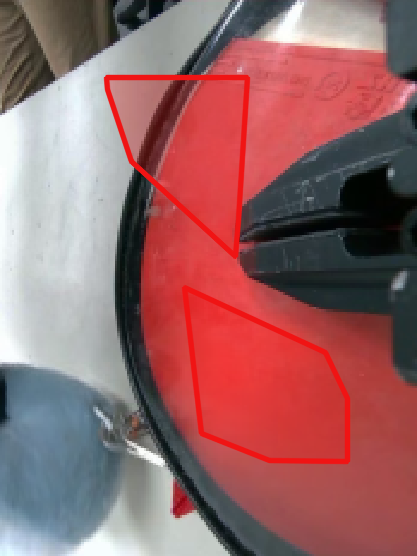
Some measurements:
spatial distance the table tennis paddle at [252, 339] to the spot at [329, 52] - 0.093 meters.
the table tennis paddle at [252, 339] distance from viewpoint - 0.116 meters.
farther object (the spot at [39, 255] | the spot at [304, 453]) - The spot at [39, 255].
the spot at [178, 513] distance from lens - 0.153 meters.
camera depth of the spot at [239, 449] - 0.117 meters.
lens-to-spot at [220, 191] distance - 0.127 meters.
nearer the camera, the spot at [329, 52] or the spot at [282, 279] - The spot at [282, 279].
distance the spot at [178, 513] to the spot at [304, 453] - 0.085 meters.
